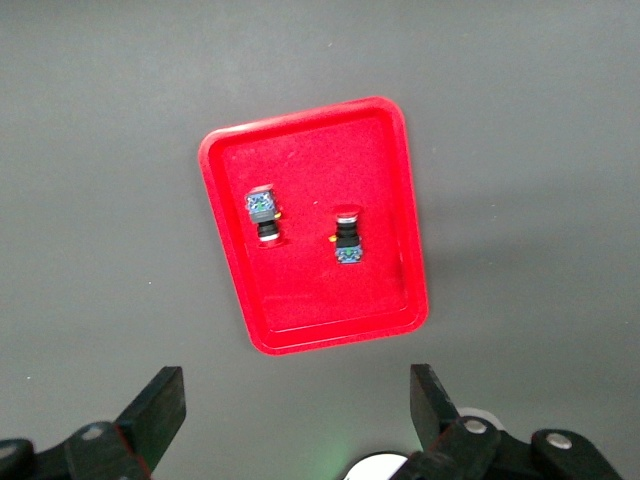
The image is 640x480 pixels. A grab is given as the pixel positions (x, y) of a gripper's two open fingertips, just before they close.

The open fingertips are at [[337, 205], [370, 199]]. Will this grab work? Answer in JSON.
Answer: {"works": false, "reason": "slips"}

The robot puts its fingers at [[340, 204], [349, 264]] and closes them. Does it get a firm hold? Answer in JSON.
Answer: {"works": true}

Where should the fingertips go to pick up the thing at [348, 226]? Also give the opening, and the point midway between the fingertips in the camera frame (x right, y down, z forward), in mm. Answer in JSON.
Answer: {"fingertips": [[322, 238], [365, 231]], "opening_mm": 60, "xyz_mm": [29, -13, 547]}

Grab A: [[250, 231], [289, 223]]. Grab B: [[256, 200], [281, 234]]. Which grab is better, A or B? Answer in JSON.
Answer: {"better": "A", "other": "too_narrow"}

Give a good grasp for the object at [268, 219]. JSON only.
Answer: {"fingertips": [[249, 223], [288, 210]]}

